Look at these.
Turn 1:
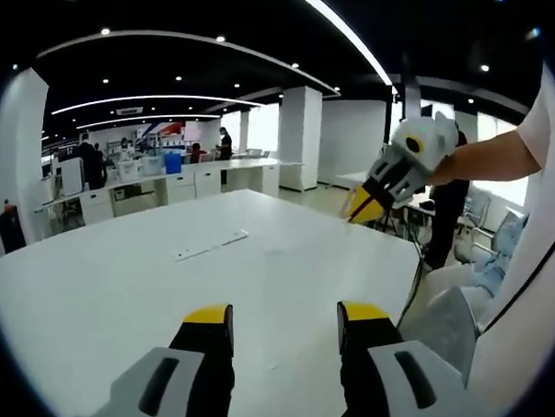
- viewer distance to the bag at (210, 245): 0.6 meters
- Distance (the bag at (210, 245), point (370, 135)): 4.7 meters
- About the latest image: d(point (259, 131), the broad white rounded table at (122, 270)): 5.9 meters
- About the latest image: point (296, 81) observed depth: 4.0 meters
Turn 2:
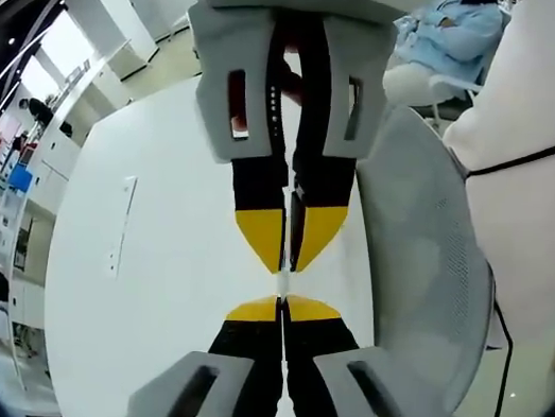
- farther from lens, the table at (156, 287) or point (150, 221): Point (150, 221)
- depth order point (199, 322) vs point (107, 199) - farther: Point (107, 199)
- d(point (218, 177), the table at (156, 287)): 0.3 meters
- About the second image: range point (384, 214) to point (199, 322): 0.4 meters
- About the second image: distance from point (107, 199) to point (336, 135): 0.7 meters
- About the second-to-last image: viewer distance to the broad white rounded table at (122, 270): 0.4 meters
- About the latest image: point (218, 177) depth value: 0.5 meters
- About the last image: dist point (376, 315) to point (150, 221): 0.5 meters
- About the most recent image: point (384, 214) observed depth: 0.4 meters
